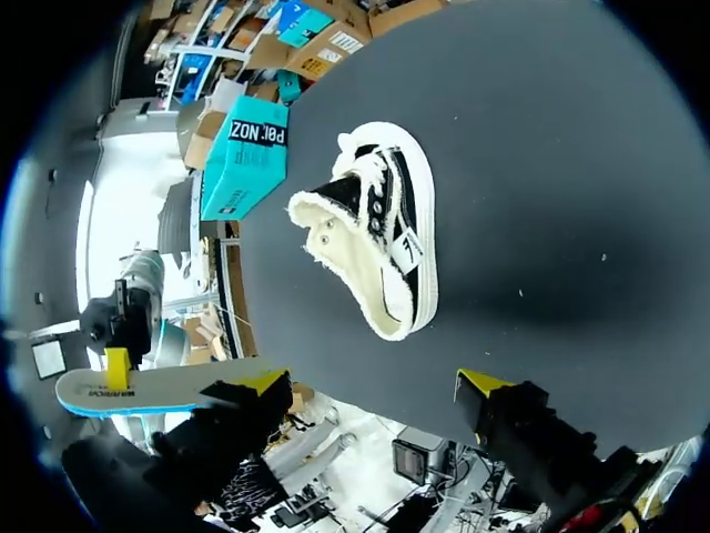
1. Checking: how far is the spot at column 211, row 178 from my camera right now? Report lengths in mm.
About 569 millimeters
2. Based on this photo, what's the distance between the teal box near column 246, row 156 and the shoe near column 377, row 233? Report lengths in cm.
About 38.8 centimeters
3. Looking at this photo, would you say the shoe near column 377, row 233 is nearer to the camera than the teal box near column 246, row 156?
Yep
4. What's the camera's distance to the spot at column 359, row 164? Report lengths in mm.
About 206 millimeters
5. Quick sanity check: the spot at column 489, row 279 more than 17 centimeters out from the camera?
Yep
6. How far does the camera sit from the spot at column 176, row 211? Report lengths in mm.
About 2077 millimeters
